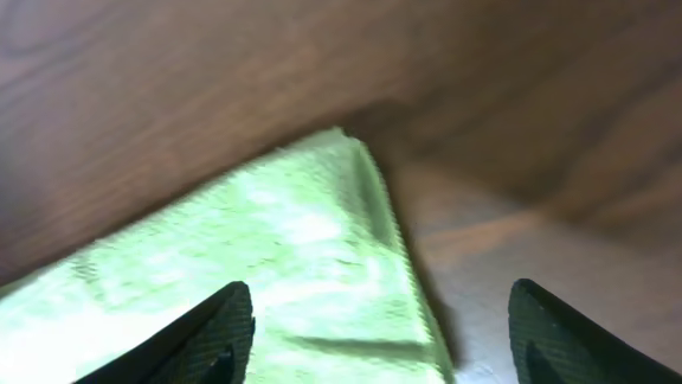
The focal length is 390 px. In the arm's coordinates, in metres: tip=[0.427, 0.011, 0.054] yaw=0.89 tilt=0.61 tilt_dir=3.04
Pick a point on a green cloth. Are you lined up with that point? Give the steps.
Green cloth: at (285, 228)
Going straight down, the gripper lands at: (432, 266)
Gap right in the image ≈ -0.062 m
Gap up in the image ≈ 0.014 m
Image right, in the arm's axes = (cos(yaw), sin(yaw)) = (cos(0.89), sin(0.89)) = (0.629, 0.777)
Image up, in the arm's axes = (-sin(yaw), cos(yaw)) = (-0.777, 0.629)
Move = gap right · image right + gap up · image up = -0.062 · (0.629, 0.777) + 0.014 · (-0.777, 0.629) = (-0.050, -0.039) m
New position = tip + move = (0.427, 0.011) + (-0.050, -0.039) = (0.377, -0.028) m
Distance to move = √((-0.050)² + (-0.039)²) = 0.063 m
Lined up (within 0.02 m)? 0.063 ≥ 0.02, so no
